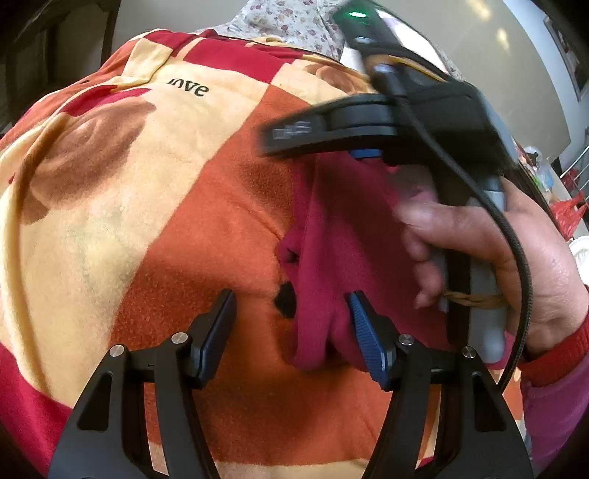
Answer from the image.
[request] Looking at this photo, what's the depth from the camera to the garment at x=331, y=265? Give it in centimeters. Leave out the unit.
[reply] 13.2
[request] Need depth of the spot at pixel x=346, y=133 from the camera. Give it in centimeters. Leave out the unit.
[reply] 8.8
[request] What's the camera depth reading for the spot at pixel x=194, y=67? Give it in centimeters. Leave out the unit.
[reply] 19.1
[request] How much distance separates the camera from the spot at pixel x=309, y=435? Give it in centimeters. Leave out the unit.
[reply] 9.9
